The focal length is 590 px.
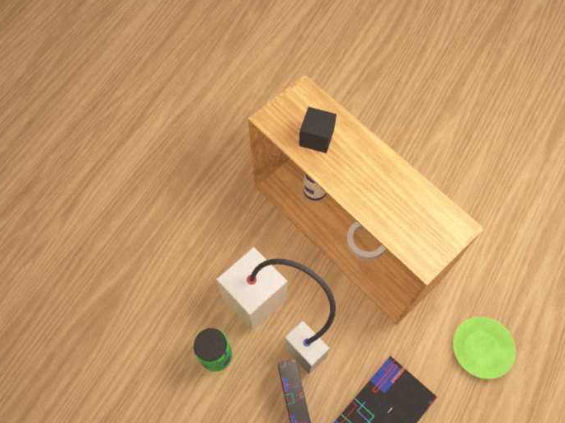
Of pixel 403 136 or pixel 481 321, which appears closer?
pixel 481 321

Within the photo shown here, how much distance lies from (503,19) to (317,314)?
3.636 feet

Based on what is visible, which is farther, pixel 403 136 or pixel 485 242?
pixel 403 136

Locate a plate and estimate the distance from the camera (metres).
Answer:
(484, 347), 1.409 metres

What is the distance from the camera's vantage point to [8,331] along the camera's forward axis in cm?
142.8

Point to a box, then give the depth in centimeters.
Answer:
[295, 400], 128.1 centimeters

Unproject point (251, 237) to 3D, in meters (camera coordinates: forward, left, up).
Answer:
(1.530, 0.079, -0.069)

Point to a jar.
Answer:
[213,350]

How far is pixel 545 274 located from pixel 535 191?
23.5 cm

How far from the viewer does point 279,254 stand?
151.1 centimetres

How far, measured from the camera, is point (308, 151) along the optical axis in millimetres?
1261

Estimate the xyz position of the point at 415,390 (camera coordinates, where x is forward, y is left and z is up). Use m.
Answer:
(1.341, -0.303, -0.408)

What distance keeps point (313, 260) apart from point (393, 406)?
399 millimetres

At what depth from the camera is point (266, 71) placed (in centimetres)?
174.9

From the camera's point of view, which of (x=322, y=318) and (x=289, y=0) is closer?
(x=322, y=318)

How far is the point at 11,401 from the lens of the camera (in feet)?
4.464

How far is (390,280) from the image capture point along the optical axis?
4.837 feet

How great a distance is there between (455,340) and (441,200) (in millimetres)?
390

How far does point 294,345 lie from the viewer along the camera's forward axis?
1299 millimetres

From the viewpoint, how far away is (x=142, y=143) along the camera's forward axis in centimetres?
164.6
